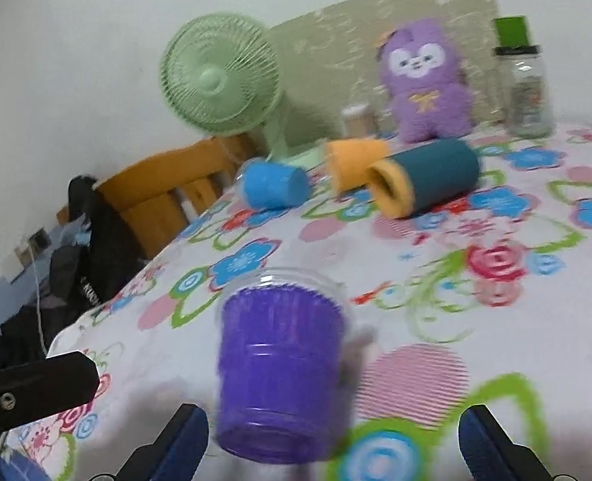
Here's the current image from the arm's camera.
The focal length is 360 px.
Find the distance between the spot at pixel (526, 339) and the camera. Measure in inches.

7

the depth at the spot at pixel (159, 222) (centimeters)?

104

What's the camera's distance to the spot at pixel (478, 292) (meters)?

0.21

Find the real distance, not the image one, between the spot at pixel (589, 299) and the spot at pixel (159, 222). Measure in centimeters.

106

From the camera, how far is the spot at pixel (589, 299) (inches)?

7

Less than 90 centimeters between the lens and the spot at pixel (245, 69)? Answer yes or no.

Yes.

